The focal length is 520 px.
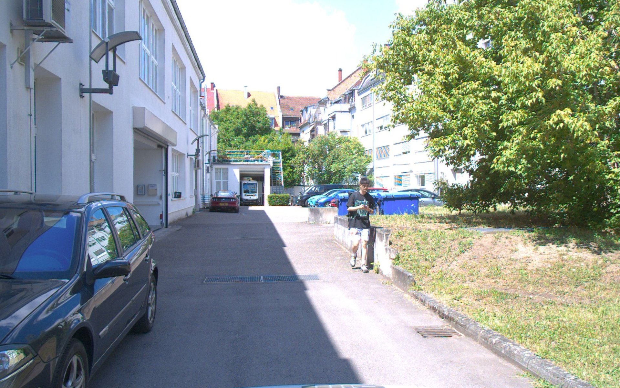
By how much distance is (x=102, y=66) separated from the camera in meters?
11.9

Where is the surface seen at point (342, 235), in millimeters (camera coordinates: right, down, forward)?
(732, 1159, 14065)

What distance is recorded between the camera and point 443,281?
796cm

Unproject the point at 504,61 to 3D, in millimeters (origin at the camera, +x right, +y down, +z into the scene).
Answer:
(3161, -2050, 8678)

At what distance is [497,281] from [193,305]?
436 cm

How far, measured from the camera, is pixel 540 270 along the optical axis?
7.57 meters

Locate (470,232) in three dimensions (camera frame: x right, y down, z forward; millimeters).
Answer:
(2892, 742, 9674)

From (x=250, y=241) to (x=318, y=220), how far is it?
6714 millimetres

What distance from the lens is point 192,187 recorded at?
3050 cm

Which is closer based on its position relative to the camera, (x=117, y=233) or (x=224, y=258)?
(x=117, y=233)

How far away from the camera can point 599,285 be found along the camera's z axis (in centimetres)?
675

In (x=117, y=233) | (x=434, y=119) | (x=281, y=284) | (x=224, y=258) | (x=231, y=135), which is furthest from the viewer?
(x=231, y=135)

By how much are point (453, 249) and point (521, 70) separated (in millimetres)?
3023

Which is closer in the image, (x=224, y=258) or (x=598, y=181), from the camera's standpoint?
(x=598, y=181)

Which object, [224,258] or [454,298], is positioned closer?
[454,298]

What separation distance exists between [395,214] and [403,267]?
5.81 meters

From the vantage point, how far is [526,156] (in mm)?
8963

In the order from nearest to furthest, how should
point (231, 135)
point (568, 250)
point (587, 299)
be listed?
point (587, 299)
point (568, 250)
point (231, 135)

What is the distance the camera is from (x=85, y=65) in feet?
33.7

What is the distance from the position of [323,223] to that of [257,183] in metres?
31.2

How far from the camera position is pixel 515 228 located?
10.1 meters

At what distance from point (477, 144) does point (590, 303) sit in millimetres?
4485

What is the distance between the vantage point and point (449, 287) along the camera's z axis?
25.2 ft
